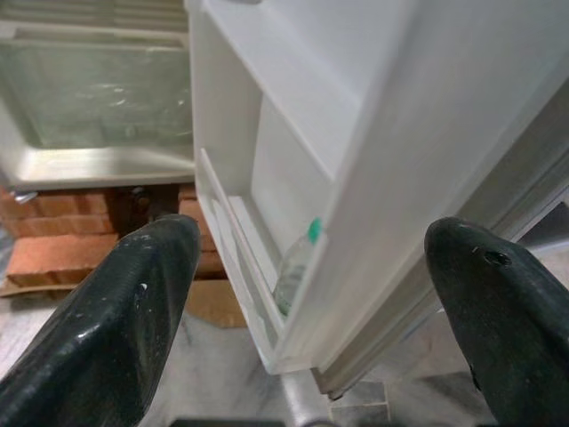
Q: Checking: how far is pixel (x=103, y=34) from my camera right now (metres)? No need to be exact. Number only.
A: 0.58
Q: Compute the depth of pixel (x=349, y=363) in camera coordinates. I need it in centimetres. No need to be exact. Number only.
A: 45
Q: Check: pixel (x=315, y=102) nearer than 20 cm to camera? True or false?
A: false
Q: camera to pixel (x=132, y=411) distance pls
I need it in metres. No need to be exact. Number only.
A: 0.07
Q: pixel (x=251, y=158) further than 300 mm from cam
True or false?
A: true
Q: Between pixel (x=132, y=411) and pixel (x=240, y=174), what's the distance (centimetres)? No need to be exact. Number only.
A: 53
